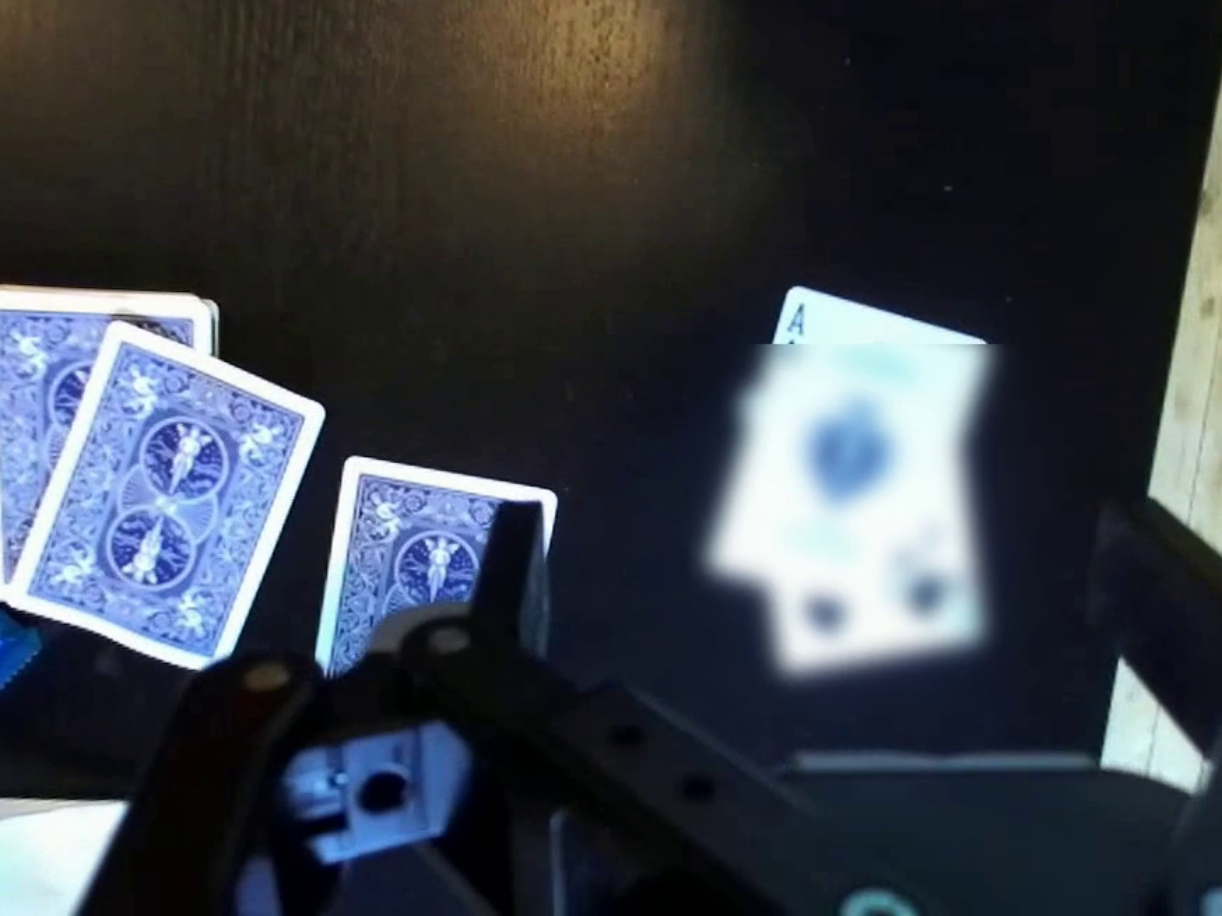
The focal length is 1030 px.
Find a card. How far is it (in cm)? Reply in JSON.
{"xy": [188, 449], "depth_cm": 30.1}
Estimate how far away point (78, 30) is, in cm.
29.2
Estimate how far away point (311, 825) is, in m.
0.10
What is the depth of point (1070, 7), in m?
0.30
